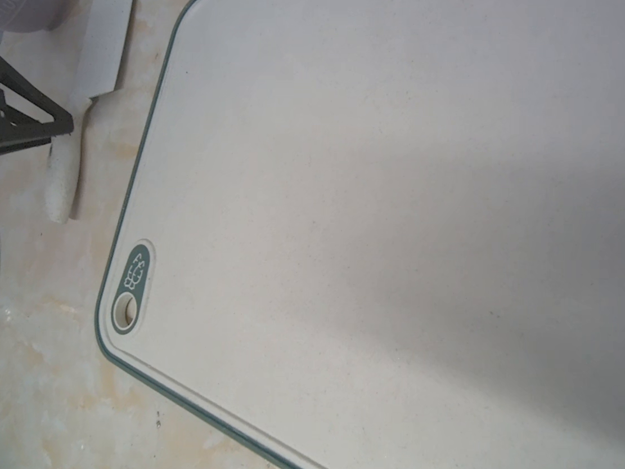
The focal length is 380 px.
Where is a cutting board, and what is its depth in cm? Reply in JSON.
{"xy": [493, 245], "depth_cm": 18.1}
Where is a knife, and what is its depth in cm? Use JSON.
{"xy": [110, 8], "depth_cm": 36.7}
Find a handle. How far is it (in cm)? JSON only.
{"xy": [64, 153], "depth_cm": 34.7}
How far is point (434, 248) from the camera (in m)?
0.19
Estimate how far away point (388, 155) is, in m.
0.21
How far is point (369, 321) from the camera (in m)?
0.20
